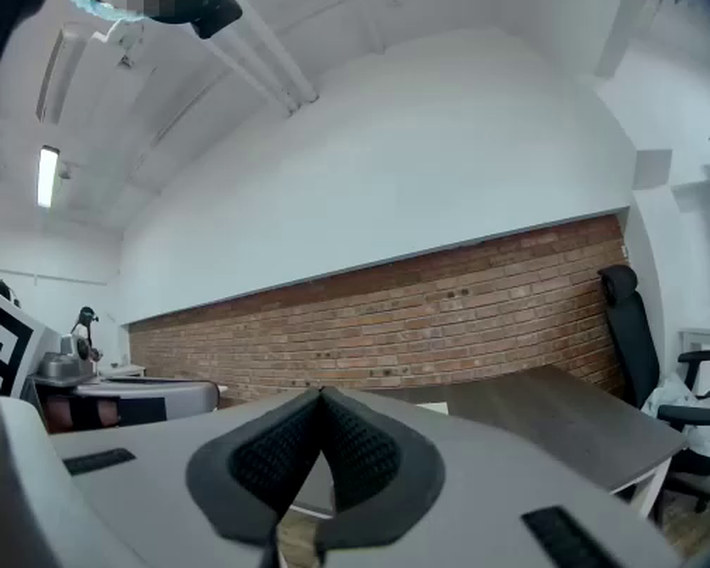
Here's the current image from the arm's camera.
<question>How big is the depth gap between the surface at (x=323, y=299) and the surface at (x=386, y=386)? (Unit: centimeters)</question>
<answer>roughly 17.5 centimeters</answer>
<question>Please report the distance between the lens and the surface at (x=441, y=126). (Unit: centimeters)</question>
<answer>roughly 101.4 centimeters</answer>
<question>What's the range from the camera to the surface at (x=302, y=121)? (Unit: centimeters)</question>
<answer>roughly 133.6 centimeters</answer>
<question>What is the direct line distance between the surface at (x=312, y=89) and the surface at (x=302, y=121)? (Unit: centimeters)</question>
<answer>roughly 27.4 centimeters</answer>
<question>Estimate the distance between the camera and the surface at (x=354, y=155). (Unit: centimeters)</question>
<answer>roughly 116.4 centimeters</answer>
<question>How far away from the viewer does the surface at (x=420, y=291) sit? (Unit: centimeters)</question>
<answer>roughly 111.7 centimeters</answer>
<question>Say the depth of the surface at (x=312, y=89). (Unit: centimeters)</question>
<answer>roughly 123.8 centimeters</answer>
